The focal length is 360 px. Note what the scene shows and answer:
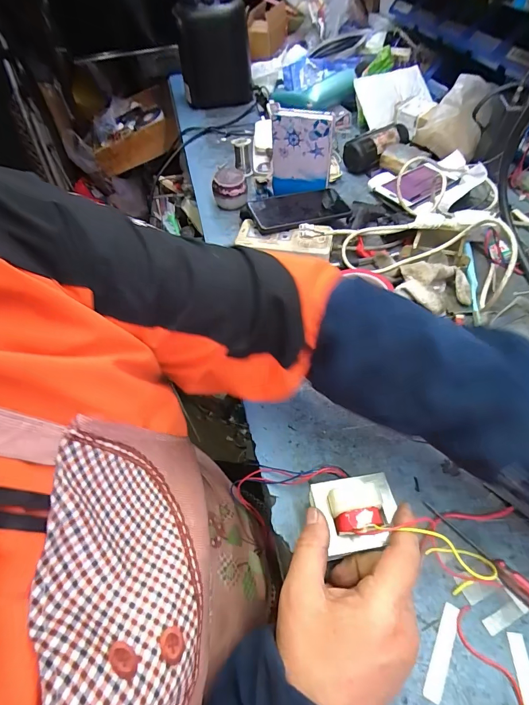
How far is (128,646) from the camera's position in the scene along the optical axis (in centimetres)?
18.1

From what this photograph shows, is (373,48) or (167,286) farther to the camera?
(373,48)

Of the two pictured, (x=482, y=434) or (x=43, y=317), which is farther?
(x=482, y=434)

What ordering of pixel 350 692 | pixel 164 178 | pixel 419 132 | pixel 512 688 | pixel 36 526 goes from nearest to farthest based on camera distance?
pixel 36 526, pixel 350 692, pixel 512 688, pixel 419 132, pixel 164 178

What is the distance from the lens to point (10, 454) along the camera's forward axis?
0.549 feet

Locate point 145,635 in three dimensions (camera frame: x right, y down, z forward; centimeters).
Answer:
(-6.3, 14.9, 18.9)

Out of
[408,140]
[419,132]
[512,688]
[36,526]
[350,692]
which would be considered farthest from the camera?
[408,140]

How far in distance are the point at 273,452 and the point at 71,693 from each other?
25.4 cm

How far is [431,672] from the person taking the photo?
10.76 inches

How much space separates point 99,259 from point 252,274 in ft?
0.330

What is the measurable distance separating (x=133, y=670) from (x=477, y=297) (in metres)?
0.550

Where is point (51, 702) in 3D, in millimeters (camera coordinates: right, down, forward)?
(-83, 137, 140)

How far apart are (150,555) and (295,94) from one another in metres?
0.982

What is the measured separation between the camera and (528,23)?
59.9 cm

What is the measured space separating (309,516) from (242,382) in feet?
0.400

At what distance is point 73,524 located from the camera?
18.7 cm

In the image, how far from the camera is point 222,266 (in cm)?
25.4

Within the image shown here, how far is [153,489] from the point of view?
250 mm

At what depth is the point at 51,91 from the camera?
161.0cm

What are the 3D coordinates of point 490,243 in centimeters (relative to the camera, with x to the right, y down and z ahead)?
(34.9, -16.8, 55.3)

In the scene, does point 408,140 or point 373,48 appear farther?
point 373,48

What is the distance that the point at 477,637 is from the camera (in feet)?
0.935

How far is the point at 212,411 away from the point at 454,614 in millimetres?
1084
